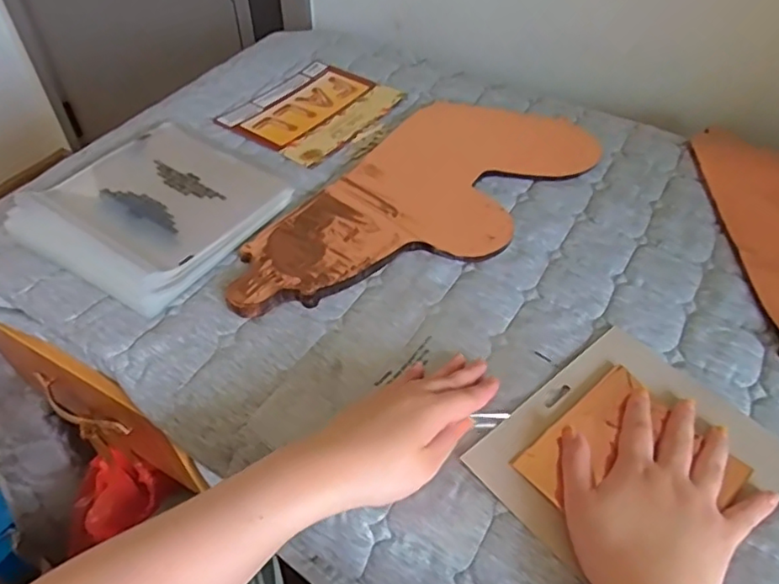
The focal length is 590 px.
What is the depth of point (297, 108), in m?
0.758
